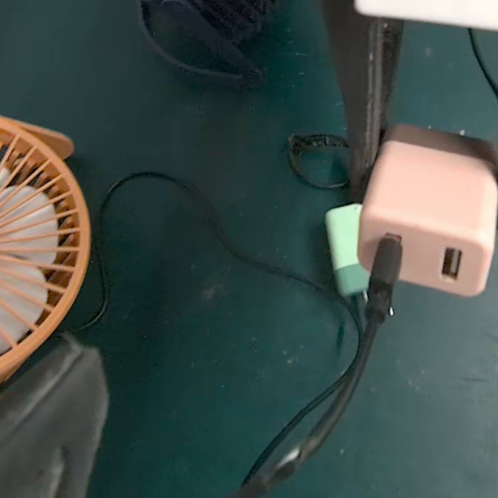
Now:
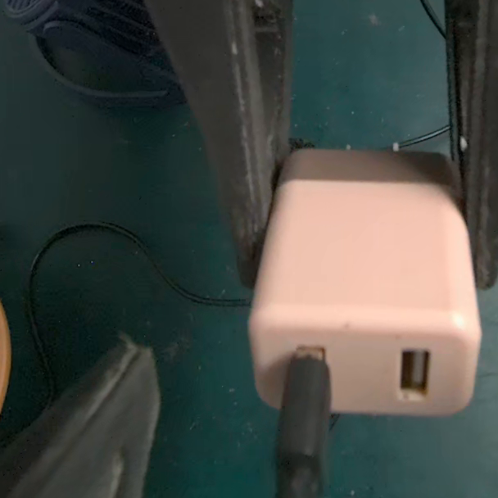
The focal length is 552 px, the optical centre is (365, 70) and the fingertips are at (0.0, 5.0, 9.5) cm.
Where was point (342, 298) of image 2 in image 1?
[415, 210]
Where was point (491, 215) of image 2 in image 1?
out of view
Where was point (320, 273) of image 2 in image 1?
[404, 194]
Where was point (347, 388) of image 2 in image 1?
[410, 264]
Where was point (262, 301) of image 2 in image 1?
[369, 202]
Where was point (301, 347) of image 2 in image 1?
[387, 233]
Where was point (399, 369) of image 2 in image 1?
[442, 260]
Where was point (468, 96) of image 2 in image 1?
out of view
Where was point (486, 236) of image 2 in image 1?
out of view
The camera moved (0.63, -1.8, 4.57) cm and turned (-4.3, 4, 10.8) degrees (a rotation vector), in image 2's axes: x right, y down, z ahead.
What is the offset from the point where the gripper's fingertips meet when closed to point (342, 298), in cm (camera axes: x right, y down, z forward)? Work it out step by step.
Same point in image 1: (415, 210)
Lens distortion: small
With the camera's turn undone = (415, 210) rotated by (4.3, -4, -10.8) degrees = (397, 158)
Shift in y = 158 - 298 = -140 px
Pixels from centre = 158 - 70 = 88 px
Depth = (focal length × move down - pixels from centre × move ahead) / shift = (552 × (-1.8) - 88 × 4.57) / (-140) = (-993.6 - 402.16) / (-140) = -1395.76 / (-140) = 10.0 cm
Right of the camera ≈ -0.4 cm
Down from the camera ≈ 3.9 cm
Offset = (right, down, depth) - fingertips = (-0.4, 3.9, 10.0) - (0.0, 5.0, 9.5) = (-0.4, -1.1, 0.5) cm
Would closing now pinch that exact spot? maybe
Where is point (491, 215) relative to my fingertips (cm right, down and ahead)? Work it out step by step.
Same point in image 1: out of view, so can't triangulate
Depth by eye ≈ 11.0 cm
Right of the camera ≈ 2.5 cm
Down from the camera ≈ 2.7 cm
Offset = (right, down, depth) - fingertips = (2.5, 2.7, 11.0) - (0.0, 5.0, 9.5) = (2.5, -2.3, 1.5) cm
Would closing now pinch that exact spot? no
